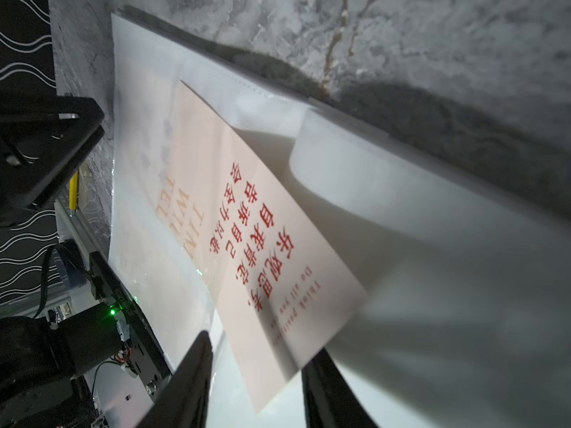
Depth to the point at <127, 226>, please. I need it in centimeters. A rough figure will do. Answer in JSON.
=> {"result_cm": 21}
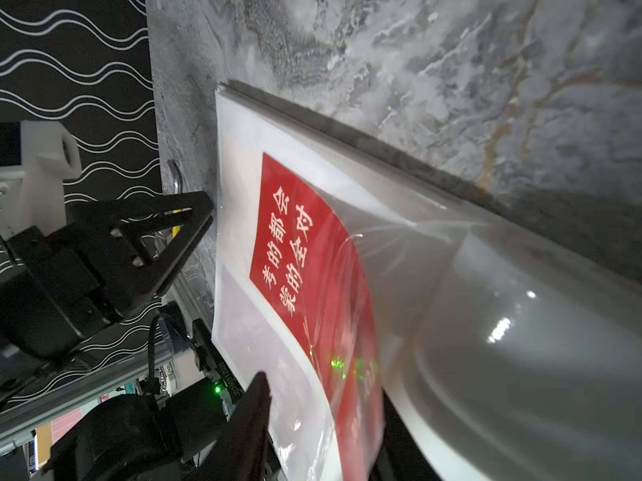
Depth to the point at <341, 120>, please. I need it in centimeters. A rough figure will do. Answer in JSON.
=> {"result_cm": 12}
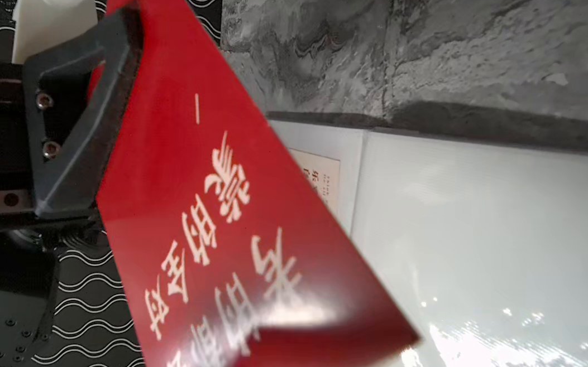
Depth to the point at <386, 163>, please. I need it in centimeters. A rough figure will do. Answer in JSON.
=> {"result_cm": 21}
